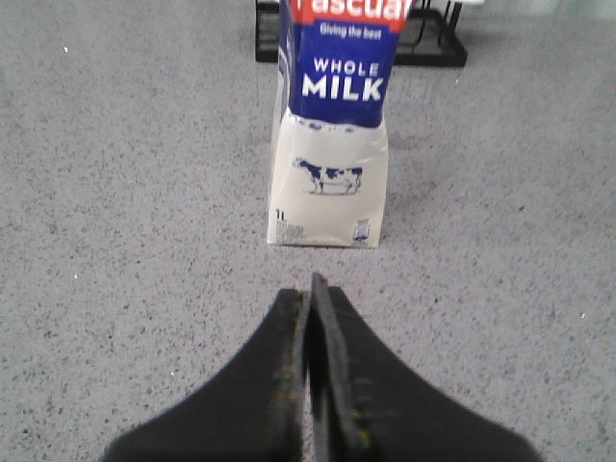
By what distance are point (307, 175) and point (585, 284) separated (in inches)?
7.77

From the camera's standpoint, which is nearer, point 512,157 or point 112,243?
point 112,243

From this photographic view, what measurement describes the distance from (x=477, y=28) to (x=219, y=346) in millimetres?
529

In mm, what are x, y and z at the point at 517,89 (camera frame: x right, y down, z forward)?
(216, -125, 492)

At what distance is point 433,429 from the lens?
0.201 ft

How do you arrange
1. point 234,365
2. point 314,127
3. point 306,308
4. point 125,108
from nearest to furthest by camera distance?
point 234,365, point 306,308, point 314,127, point 125,108

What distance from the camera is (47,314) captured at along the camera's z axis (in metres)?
0.269

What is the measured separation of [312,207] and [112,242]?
13.6 centimetres

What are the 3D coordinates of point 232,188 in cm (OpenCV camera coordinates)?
(-5.7, -1.6, 35.4)

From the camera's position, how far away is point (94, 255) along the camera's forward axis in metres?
0.301

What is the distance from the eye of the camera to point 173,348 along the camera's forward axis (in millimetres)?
258

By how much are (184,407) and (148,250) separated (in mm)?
256

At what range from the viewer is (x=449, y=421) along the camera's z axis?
0.063 meters

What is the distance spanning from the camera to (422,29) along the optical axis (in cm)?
54.0

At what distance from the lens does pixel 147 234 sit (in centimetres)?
31.6

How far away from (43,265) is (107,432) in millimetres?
120

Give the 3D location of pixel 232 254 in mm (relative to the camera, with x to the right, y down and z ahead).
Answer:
(-50, 29, 308)

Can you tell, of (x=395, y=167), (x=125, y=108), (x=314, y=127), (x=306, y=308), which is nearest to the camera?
(x=306, y=308)

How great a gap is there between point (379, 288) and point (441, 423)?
0.769 ft

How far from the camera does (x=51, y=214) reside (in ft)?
1.064

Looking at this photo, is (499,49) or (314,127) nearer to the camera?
(314,127)

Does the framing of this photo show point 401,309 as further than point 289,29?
Yes

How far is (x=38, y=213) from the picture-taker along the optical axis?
324 millimetres
